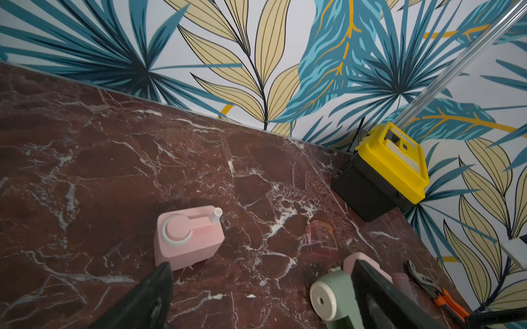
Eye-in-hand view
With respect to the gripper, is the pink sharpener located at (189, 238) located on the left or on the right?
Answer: left
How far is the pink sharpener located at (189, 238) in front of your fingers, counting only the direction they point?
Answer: 10.0 cm
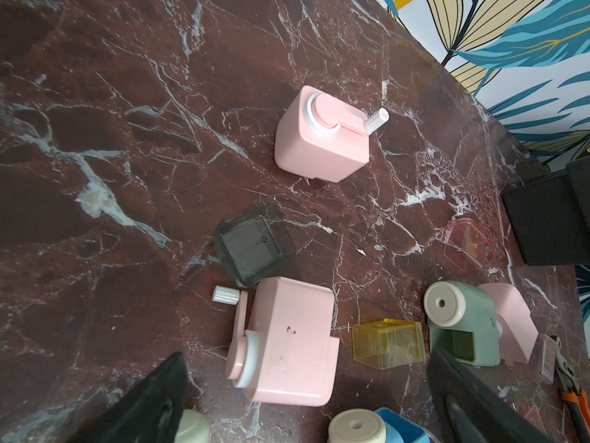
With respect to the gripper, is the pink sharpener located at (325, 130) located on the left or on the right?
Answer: right
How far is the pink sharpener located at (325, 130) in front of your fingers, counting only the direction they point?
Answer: 15.7 cm
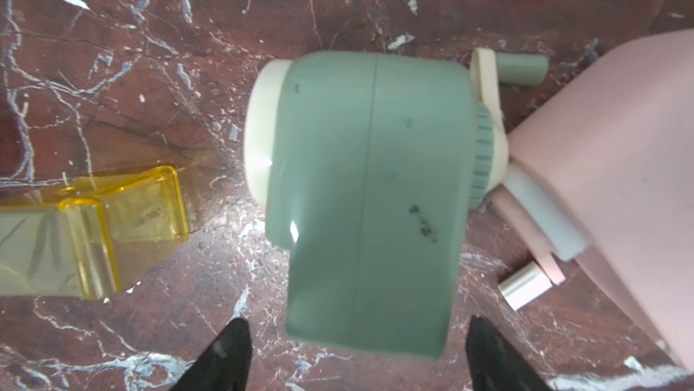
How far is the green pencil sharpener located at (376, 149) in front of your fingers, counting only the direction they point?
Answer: 1.5 cm
